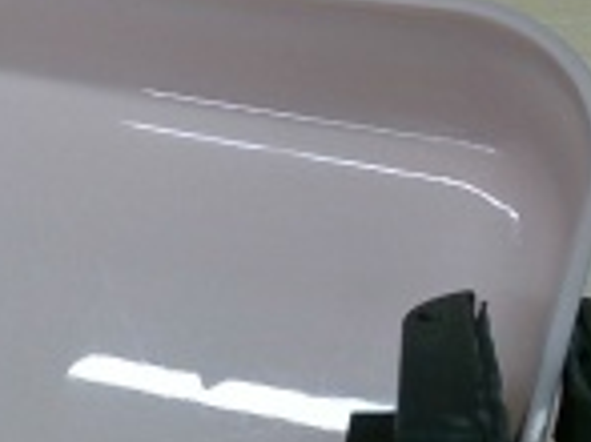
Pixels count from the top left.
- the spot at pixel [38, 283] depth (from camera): 19.5 centimeters.
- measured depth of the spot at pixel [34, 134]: 20.8 centimeters.
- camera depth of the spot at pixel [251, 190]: 18.5 centimeters.
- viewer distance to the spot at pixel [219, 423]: 16.9 centimeters.
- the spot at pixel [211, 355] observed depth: 17.5 centimeters.
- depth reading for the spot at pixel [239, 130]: 19.0 centimeters.
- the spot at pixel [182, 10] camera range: 17.5 centimeters.
